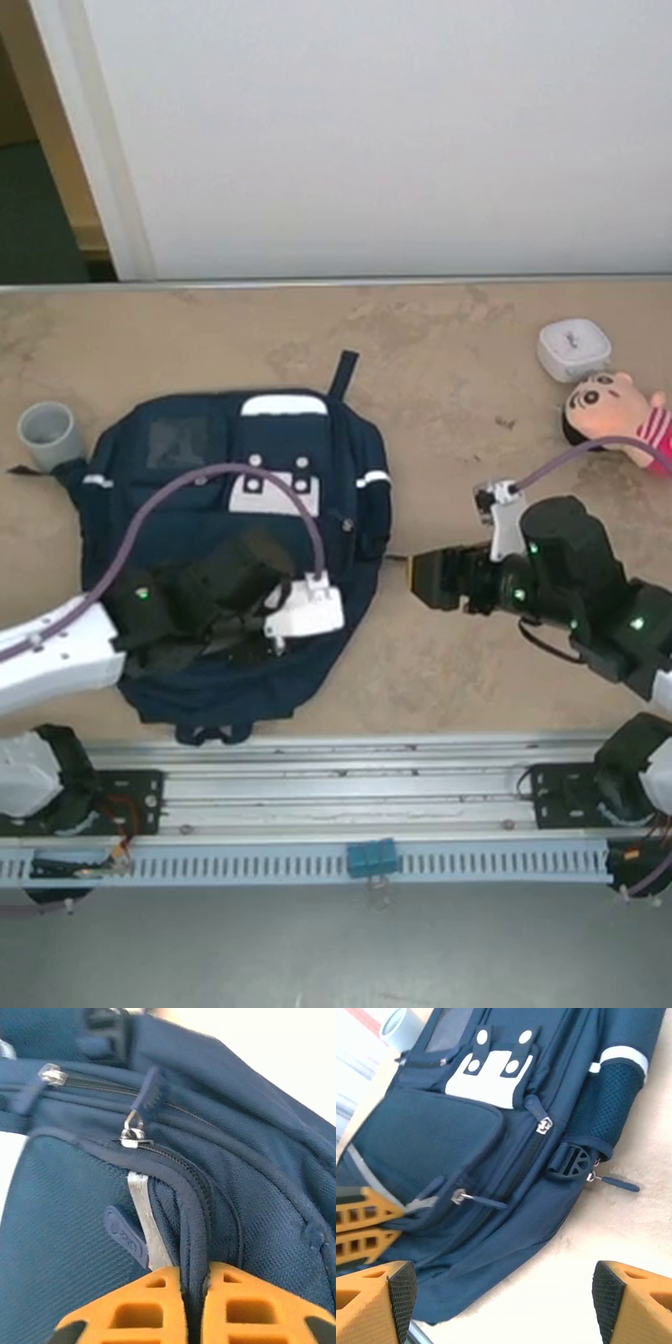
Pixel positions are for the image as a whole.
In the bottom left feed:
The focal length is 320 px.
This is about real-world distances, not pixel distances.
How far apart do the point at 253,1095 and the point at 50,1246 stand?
9.9 centimetres

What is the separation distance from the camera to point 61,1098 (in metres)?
0.147

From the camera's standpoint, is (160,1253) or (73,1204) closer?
(160,1253)

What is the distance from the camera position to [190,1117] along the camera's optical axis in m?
0.126

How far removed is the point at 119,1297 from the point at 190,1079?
92 mm

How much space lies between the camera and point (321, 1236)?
4.04 inches

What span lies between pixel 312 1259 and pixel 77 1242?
8.4 cm

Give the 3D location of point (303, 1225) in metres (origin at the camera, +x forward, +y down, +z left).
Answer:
(0.104, 0.017, -0.046)

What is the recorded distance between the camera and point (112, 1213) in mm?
114

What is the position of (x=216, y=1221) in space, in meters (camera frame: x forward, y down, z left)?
(0.111, 0.016, -0.017)

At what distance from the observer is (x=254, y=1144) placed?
0.119 metres

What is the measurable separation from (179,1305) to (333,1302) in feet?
0.205

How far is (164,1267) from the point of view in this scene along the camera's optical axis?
0.090 metres

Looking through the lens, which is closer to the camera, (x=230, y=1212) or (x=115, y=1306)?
(x=115, y=1306)

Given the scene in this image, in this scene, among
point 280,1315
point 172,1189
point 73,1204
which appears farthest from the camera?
point 73,1204

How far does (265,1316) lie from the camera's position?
0.070 metres

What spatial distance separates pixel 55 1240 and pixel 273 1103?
0.329ft

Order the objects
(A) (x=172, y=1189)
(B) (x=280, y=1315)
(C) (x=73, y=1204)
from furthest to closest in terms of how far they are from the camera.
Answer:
1. (C) (x=73, y=1204)
2. (A) (x=172, y=1189)
3. (B) (x=280, y=1315)

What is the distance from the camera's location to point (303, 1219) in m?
0.105

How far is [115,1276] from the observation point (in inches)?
4.61

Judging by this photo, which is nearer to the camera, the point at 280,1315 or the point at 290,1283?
the point at 280,1315

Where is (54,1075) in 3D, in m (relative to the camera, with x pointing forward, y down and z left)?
(0.147, -0.046, 0.052)
